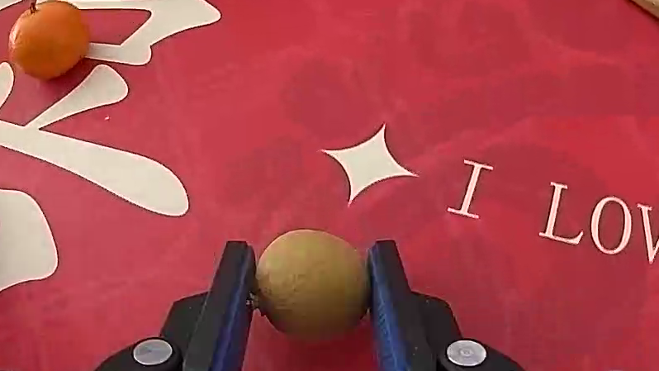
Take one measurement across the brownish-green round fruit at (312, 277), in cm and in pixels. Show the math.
Real size ≈ 2.4 cm
Opposite edges: (312, 230), (312, 339)
Size in pixels = 339 - 230 = 109 px
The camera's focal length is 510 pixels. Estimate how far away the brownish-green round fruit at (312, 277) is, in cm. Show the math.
Depth = focal length · real size / size in pixels = 510 · 2.4 / 109 = 11.2 cm
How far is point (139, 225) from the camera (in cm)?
15.4
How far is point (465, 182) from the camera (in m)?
0.14
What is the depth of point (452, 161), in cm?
14.7
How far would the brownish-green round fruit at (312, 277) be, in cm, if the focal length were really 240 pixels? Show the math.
Depth = focal length · real size / size in pixels = 240 · 2.4 / 109 = 5.3 cm
